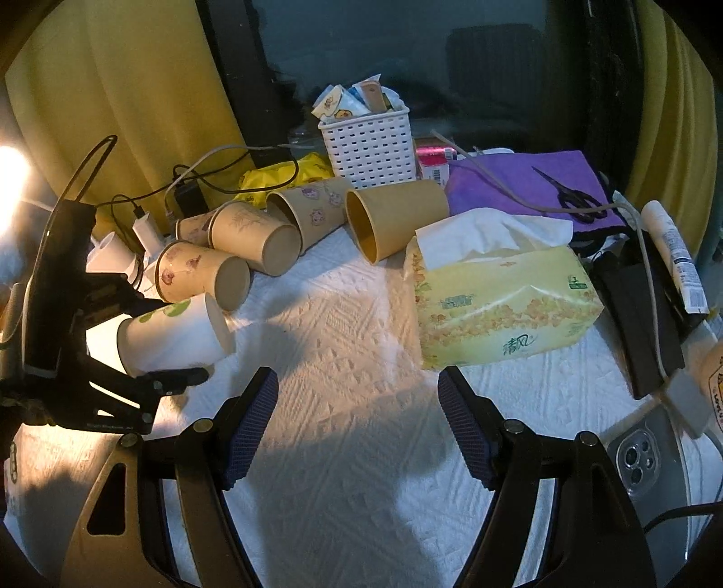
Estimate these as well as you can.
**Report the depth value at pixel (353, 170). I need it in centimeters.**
Approximately 29.1 centimeters.

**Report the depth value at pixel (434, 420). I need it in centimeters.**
Approximately 14.9 centimeters.

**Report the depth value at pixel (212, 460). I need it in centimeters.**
Approximately 6.3 centimeters.

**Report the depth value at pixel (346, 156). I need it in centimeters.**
Approximately 27.9 centimeters.

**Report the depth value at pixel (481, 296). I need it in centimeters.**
Approximately 14.0 centimeters.

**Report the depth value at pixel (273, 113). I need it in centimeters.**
Approximately 33.6 centimeters.

